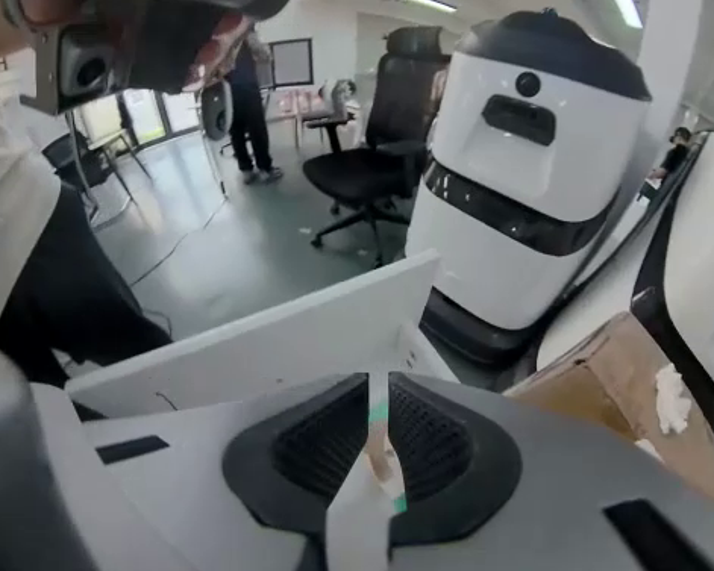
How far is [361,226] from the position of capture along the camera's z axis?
1.400m

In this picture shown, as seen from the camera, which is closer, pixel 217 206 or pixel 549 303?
pixel 549 303

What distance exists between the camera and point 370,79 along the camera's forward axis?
101.5cm

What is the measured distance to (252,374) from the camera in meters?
0.215

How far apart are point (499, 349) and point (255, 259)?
49.76 inches

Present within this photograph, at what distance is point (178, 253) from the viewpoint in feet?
4.345

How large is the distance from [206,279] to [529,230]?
1460 millimetres

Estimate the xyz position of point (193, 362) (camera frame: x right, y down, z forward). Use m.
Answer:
(-0.134, 0.065, 0.169)

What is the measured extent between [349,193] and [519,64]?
2.333 feet

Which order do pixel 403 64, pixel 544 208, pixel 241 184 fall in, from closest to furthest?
pixel 544 208 < pixel 403 64 < pixel 241 184

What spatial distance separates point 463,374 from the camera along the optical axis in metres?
0.796

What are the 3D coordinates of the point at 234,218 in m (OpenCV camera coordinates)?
(-0.881, -0.452, 1.511)

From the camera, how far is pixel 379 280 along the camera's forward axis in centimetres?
19.8

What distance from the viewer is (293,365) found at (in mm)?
234

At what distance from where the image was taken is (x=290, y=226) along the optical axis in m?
1.430

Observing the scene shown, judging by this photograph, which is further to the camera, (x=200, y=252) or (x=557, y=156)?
(x=200, y=252)

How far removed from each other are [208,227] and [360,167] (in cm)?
116.6

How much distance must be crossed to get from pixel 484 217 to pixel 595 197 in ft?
0.881

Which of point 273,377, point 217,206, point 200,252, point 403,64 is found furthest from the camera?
point 217,206

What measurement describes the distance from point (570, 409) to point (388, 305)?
29.1cm

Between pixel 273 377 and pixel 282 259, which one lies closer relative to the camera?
pixel 273 377

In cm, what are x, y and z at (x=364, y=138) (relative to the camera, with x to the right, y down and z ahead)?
(2.9, -95.5, 131.4)

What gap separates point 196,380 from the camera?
0.186 m
